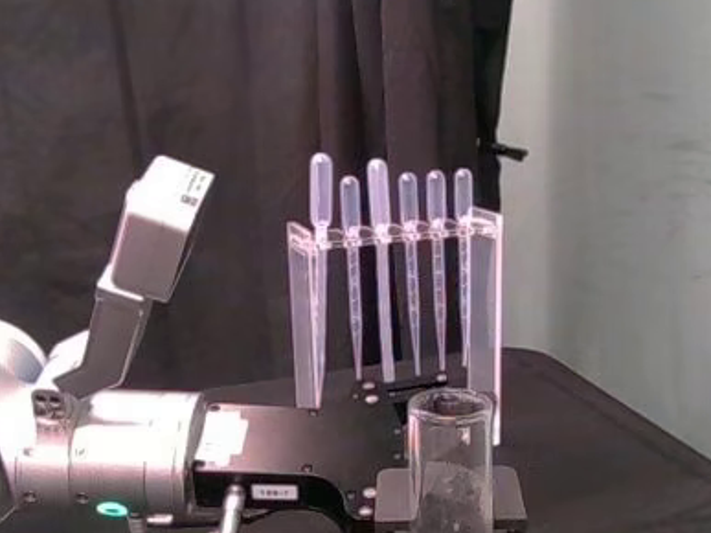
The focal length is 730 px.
**Question:** Identify the one closer to the camera: the spot at (92, 0) or the spot at (419, 52).
**Answer:** the spot at (419, 52)

**Question:** Distance from camera to the spot at (524, 280) minus distance to the spot at (605, 109): what is it (centimetres)? Round it.
**Answer:** 33 centimeters

**Question:** camera to the spot at (395, 407) longer than camera to the spot at (629, 250)? Answer yes or no.
**Answer:** no

**Question:** distance camera the spot at (351, 469)
[centimetres] Round it.
**Answer:** 34 centimeters

**Question:** Distance between the spot at (92, 0) and the spot at (605, 109) please
[centimetres] Round it.
**Answer:** 79 centimeters

